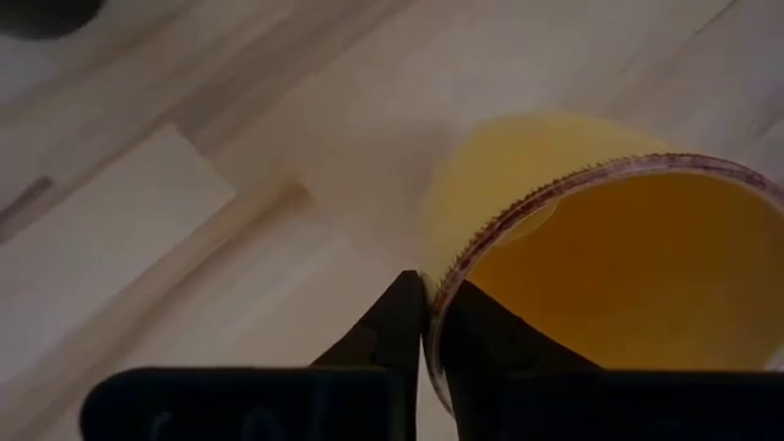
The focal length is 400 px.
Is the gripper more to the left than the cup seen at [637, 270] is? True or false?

True

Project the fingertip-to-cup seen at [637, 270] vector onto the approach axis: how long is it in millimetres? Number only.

20

